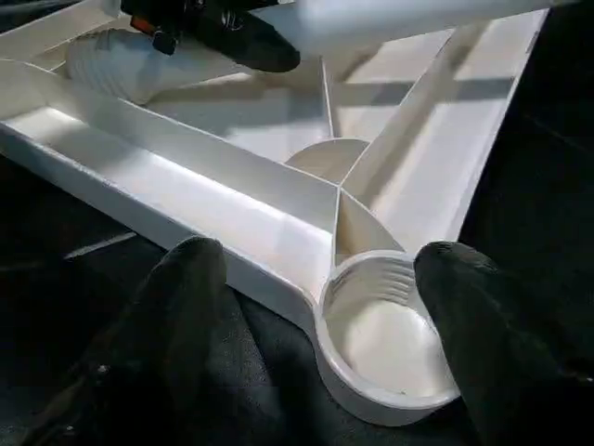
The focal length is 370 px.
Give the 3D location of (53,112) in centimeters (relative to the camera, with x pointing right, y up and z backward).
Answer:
(-18.0, 8.8, -27.6)

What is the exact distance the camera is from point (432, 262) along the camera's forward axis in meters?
0.092

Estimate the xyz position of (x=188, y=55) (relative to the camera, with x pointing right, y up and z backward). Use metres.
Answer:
(-0.068, 0.116, -0.242)

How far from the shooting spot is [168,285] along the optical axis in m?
0.078

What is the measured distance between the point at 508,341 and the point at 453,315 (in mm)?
18

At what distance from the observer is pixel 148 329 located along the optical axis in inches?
2.67

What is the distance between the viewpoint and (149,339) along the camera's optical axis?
0.066 meters

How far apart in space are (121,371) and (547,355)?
69mm

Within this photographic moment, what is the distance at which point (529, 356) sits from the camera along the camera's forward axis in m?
0.061

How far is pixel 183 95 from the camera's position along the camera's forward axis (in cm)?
28.6

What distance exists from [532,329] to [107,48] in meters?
0.279

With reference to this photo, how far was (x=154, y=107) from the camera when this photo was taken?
0.276 meters

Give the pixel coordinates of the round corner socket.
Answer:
(380,324)

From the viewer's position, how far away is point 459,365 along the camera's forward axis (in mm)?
81
